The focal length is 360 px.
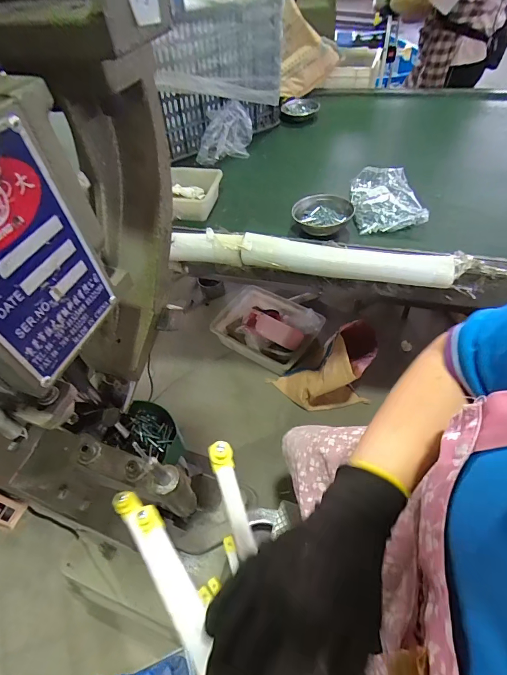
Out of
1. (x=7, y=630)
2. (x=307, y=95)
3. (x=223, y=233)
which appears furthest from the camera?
(x=307, y=95)

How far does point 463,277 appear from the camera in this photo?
79.7 cm

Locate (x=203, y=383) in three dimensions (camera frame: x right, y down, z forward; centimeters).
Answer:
(-23.8, 21.9, 169.6)

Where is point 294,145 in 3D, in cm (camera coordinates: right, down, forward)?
(16.5, -77.5, 143.8)

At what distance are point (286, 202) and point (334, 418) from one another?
94.4 centimetres

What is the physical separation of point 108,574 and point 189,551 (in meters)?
0.299

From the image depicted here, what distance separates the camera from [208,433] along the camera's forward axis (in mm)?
1613

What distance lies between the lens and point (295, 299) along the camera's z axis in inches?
75.94

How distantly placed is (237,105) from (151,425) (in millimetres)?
1065

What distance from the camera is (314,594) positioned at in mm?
223

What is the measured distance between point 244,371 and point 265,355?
0.481ft

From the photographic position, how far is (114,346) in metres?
0.288

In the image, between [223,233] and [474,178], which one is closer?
[223,233]

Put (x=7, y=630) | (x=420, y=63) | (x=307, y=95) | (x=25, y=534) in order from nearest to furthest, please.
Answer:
1. (x=7, y=630)
2. (x=25, y=534)
3. (x=307, y=95)
4. (x=420, y=63)

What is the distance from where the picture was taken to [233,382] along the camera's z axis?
1687 mm

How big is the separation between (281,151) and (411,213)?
0.685m

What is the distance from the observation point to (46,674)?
1.050 metres

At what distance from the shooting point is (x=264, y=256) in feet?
2.873

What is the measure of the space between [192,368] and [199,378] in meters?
0.060

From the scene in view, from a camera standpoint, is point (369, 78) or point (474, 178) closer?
point (474, 178)

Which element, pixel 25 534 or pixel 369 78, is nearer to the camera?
pixel 25 534

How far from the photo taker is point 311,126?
143.3 cm

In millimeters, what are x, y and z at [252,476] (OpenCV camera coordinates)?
(-3, 540, 1380)
